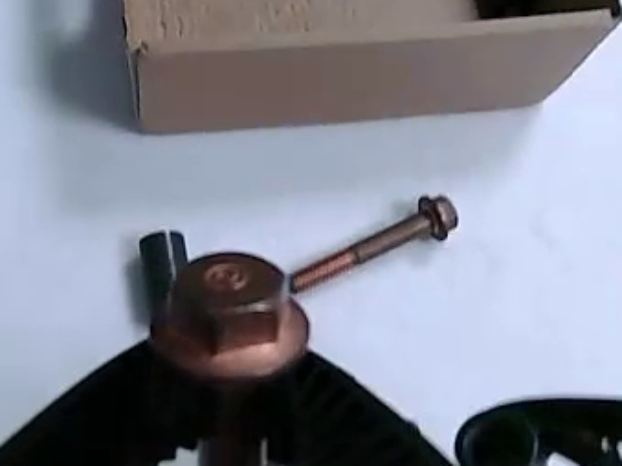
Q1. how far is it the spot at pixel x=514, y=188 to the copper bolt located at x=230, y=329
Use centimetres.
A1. My estimate is 27.7 cm.

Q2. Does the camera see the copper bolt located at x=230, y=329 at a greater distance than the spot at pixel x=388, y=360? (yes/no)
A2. No.

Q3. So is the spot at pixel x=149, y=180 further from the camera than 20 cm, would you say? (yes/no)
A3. Yes.

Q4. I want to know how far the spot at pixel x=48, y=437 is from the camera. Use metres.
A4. Roughly 0.104 m from the viewpoint.

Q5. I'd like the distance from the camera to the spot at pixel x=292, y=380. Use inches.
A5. That's 4.6 in.

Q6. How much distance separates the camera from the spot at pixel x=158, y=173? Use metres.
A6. I'd say 0.346 m.

